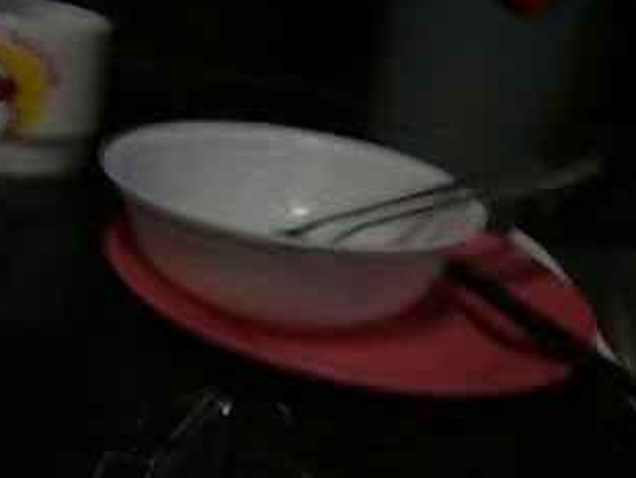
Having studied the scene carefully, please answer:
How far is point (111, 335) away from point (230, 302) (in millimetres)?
45

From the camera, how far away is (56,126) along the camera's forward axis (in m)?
0.441

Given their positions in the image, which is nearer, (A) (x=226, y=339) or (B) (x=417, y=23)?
(A) (x=226, y=339)

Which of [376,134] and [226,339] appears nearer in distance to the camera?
[226,339]

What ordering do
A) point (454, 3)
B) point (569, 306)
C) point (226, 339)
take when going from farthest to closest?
point (454, 3) > point (569, 306) > point (226, 339)

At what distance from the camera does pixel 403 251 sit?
303mm

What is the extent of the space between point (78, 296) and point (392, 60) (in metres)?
0.231

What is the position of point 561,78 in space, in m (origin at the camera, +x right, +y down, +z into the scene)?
(0.142, -0.094, 0.474)

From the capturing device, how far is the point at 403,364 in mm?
312

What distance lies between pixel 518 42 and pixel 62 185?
0.830 feet

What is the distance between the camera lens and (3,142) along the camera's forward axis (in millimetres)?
436

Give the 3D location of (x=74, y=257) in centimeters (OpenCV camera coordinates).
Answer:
(-10.4, 0.8, 36.9)

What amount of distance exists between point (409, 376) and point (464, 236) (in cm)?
7.0

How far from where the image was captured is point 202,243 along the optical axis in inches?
11.91

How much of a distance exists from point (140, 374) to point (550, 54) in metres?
0.296

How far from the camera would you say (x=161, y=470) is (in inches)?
3.35

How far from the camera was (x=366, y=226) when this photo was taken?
0.386m

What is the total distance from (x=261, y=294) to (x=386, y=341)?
5.7 cm

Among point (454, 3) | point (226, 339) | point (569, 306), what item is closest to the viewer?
point (226, 339)

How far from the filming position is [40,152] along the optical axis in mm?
443

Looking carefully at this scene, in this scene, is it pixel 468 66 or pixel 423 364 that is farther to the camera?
pixel 468 66

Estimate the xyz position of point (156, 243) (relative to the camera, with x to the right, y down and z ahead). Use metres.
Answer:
(-0.060, 0.002, 0.320)

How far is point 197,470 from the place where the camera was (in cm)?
9.5
